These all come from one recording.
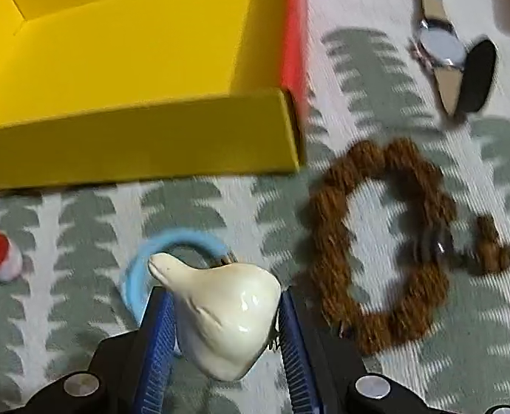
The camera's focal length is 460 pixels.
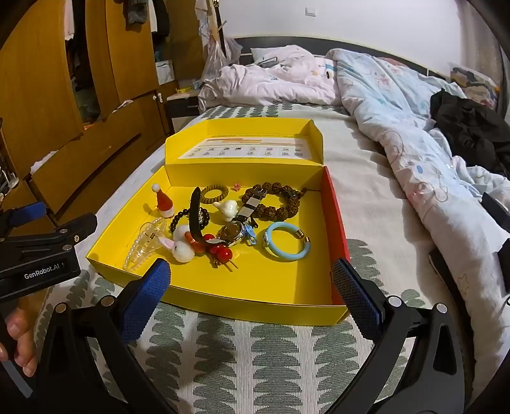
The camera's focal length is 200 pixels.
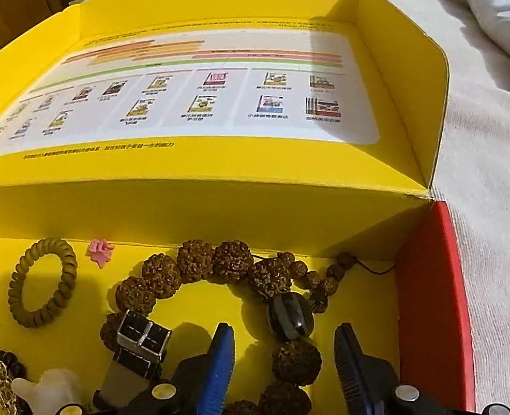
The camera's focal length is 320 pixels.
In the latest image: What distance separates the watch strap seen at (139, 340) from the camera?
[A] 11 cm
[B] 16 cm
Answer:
A
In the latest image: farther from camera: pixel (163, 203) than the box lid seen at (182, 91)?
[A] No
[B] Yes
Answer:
A
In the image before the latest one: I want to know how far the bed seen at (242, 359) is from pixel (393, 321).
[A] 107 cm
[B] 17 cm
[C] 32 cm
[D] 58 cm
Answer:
B
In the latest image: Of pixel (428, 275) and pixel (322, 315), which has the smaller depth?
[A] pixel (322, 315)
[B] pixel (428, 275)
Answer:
B
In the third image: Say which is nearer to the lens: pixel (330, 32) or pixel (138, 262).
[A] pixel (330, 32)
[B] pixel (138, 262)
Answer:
B
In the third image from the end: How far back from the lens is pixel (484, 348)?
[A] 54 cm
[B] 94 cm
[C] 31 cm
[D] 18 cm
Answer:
D
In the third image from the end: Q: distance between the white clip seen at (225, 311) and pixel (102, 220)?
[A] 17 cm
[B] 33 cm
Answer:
A
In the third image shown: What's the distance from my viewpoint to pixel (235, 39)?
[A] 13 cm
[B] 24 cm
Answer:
B
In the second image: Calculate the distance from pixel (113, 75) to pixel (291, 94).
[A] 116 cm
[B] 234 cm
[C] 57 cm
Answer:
A
